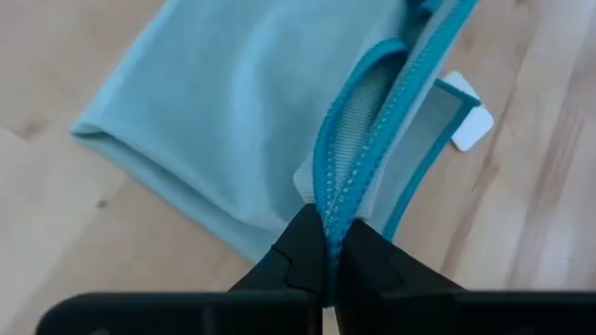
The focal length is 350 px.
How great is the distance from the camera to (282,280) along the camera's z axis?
0.06m

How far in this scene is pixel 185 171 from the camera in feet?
0.61

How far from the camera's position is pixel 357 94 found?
110 millimetres

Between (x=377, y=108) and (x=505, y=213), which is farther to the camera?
(x=505, y=213)

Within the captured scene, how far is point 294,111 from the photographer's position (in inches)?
8.35

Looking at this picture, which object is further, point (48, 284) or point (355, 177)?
point (48, 284)

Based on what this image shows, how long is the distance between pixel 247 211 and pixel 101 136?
0.281 ft

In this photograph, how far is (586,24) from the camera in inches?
12.33

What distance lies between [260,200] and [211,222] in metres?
0.03

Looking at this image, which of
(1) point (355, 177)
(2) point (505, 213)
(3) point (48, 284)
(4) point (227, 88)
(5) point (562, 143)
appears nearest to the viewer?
(1) point (355, 177)

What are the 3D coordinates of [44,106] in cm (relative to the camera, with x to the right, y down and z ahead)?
(-13.0, -3.1, 17.5)

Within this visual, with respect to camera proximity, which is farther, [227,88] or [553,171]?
[553,171]

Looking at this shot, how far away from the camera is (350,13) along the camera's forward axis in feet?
0.77

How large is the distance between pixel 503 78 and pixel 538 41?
0.192ft

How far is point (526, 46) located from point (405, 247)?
0.20m

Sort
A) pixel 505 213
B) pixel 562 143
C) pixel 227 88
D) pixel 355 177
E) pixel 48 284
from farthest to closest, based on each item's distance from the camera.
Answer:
pixel 562 143 > pixel 505 213 > pixel 227 88 > pixel 48 284 > pixel 355 177

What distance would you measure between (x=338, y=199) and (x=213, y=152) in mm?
120

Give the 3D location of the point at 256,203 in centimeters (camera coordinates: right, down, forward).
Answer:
(-2.3, 2.0, 19.4)

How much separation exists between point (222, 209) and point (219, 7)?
12.1cm

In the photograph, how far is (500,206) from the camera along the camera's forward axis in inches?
9.78

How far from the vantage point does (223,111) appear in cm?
20.0

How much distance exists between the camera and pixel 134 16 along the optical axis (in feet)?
0.65

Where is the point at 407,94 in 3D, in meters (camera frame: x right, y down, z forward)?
(0.031, -0.021, 0.100)
